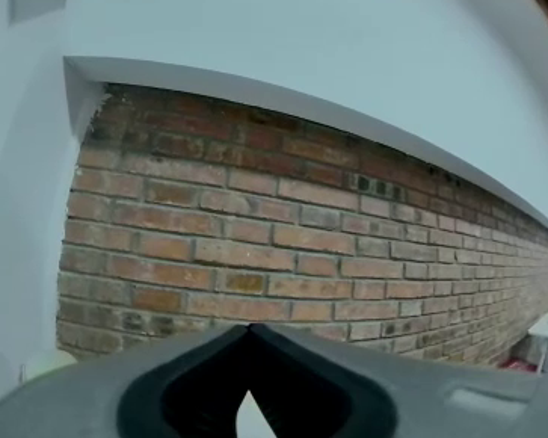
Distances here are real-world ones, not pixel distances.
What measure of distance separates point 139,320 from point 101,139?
1.380 feet

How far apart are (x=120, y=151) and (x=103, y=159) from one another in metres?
0.042

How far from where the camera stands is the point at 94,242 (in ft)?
1.321

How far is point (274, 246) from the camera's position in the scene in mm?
531

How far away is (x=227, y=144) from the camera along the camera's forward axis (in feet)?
1.696

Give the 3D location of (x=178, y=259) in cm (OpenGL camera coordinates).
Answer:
(-20.3, -8.7, -45.9)

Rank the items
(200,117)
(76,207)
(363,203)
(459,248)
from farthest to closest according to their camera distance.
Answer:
(459,248) → (363,203) → (200,117) → (76,207)

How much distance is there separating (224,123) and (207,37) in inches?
7.81

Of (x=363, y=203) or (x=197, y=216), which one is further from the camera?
(x=363, y=203)

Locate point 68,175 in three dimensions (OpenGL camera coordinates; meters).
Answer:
(-0.446, 0.095, -0.382)

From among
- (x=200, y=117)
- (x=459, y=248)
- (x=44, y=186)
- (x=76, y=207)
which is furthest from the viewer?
(x=459, y=248)

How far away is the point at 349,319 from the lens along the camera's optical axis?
0.580 m

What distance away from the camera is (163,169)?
1.526 ft

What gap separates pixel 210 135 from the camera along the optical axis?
1.659 ft

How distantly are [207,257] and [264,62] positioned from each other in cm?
42.5

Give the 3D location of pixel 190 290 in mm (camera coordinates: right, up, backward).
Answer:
(-178, -157, -462)

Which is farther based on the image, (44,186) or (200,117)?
(200,117)

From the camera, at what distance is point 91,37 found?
0.290 meters

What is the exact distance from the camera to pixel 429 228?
712mm

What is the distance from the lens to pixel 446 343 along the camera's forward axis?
0.718 meters

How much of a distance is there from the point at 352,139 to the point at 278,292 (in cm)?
47.1

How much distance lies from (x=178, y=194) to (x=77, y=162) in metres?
0.255

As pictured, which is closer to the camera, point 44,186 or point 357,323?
point 44,186
